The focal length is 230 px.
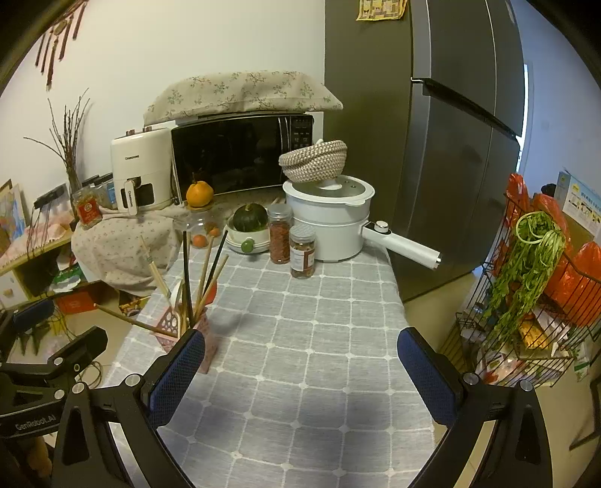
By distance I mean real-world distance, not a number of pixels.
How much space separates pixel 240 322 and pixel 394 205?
0.55 m

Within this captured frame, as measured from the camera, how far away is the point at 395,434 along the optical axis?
250 mm

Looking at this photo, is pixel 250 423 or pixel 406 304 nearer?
pixel 250 423

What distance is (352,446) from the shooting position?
24.5cm

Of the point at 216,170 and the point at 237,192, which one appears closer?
the point at 216,170

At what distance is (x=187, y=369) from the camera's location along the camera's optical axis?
0.279 ft

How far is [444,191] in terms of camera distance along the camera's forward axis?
595 millimetres

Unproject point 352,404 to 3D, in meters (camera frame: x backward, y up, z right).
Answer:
(-0.303, -0.216, 0.077)

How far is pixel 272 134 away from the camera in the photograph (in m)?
0.62

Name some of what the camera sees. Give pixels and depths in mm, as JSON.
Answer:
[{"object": "white lidded pot", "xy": [329, 217], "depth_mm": 508}]

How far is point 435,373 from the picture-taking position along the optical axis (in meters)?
0.07

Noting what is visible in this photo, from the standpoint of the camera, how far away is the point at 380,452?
22.9 cm

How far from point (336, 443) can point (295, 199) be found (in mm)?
485

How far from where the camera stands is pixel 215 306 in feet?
1.54

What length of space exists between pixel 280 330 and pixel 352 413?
0.671 ft

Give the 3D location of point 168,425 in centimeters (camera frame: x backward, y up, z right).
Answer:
(-24.8, -25.1, -20.9)

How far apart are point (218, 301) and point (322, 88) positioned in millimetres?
664

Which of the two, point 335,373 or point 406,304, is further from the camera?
point 406,304
